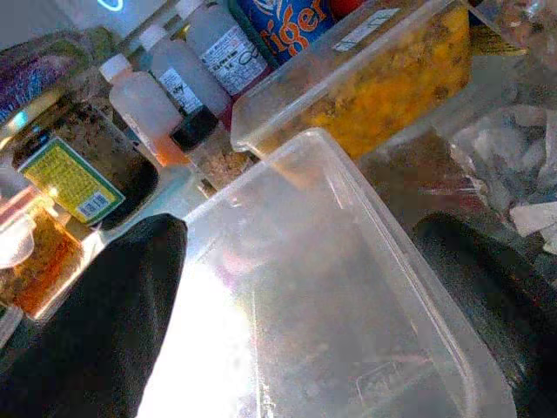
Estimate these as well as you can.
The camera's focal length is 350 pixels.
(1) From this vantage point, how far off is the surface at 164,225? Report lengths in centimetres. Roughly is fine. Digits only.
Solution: 9
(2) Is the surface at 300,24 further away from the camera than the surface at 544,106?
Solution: yes
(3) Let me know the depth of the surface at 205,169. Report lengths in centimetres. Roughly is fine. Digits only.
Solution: 28
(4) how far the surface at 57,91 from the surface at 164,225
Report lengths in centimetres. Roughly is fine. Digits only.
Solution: 19
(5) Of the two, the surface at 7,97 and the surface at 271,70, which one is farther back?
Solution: surface at 271,70
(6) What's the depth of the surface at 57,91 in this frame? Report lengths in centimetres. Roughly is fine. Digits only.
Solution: 22
